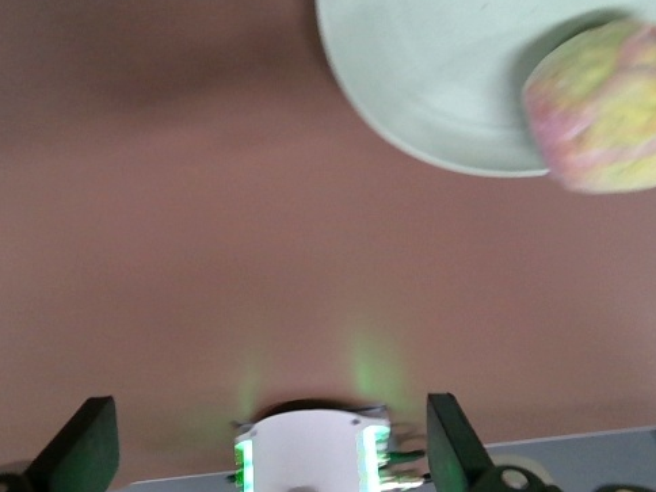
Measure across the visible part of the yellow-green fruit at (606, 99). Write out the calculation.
Real size: about 7.7 cm
Edges: (589, 30), (629, 192)
Apparent size = sqrt((629 - 589)^2 + (192 - 30)^2) = 167 px
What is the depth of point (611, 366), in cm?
55.2
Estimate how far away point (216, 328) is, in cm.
46.0
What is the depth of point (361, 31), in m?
0.240
